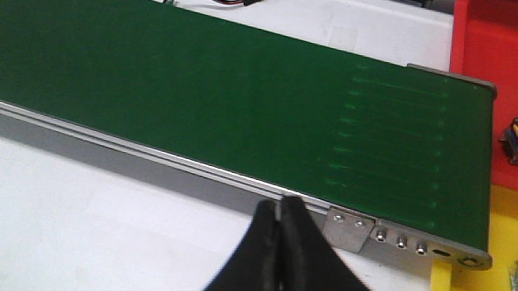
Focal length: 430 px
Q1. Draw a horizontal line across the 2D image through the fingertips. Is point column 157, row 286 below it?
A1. Yes.

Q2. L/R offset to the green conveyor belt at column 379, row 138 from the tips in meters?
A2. Estimate: 0.077 m to the right.

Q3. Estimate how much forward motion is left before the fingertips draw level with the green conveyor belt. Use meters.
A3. Roughly 0.214 m ahead of the tips.

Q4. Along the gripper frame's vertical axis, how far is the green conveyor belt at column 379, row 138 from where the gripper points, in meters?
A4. You'd move 0.065 m down.

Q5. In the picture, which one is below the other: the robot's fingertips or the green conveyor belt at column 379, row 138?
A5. In the picture, the robot's fingertips are below the green conveyor belt at column 379, row 138.

